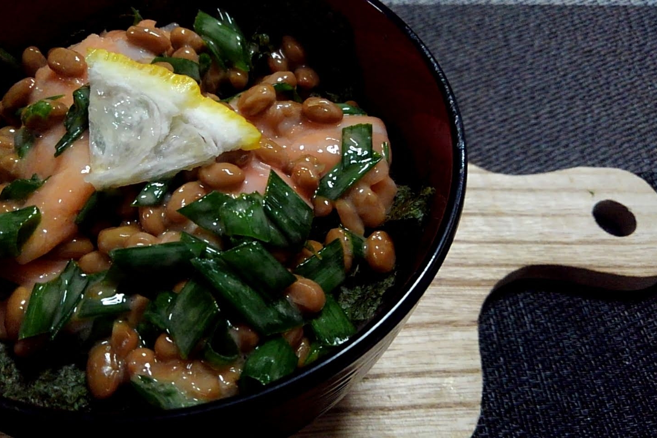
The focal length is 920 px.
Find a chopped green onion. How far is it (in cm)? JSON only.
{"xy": [244, 298], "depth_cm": 17.3}
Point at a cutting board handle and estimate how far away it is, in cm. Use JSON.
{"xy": [567, 227], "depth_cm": 26.3}
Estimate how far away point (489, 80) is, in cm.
33.7
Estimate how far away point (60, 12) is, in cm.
22.2
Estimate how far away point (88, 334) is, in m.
0.179
